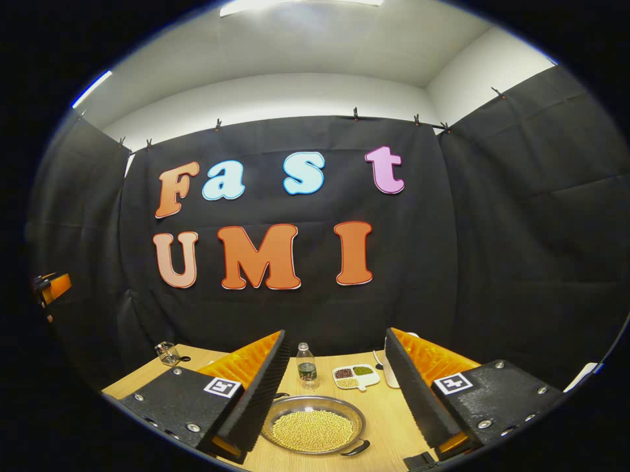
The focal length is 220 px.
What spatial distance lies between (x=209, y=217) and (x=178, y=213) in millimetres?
199

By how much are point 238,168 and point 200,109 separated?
105.4cm

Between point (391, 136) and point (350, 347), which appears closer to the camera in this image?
point (350, 347)

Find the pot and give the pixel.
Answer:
[314, 430]

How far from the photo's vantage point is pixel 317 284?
85.1 centimetres

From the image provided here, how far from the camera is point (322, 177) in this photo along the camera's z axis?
2.994 feet

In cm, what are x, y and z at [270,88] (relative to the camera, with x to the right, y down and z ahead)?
(-40.1, -135.2, 127.4)

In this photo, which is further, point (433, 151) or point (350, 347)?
point (433, 151)

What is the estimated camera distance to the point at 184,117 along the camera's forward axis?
47.96 inches

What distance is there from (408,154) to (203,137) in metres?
1.151

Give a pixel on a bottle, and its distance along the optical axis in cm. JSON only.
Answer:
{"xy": [306, 364], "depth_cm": 50.6}

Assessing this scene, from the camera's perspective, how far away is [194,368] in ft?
1.850

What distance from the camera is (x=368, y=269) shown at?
2.855ft

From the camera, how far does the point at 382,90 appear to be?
52.22 inches

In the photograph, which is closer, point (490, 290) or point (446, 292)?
point (490, 290)

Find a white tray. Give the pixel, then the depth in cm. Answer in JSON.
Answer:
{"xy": [356, 375], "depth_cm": 54.9}

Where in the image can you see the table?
[386, 427]

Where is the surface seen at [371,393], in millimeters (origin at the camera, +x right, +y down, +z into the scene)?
(156, 543, 450)

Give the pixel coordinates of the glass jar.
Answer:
(168, 354)

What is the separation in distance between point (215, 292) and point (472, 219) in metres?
1.265

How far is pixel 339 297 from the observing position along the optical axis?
0.848 m

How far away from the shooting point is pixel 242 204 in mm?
891
